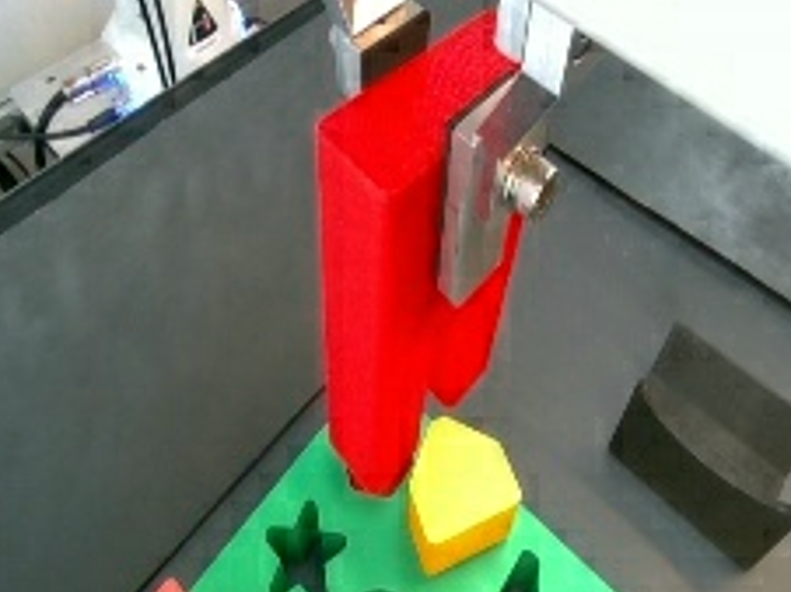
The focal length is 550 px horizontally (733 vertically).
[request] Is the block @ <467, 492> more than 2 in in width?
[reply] yep
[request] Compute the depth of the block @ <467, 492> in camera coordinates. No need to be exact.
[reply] ~13 in
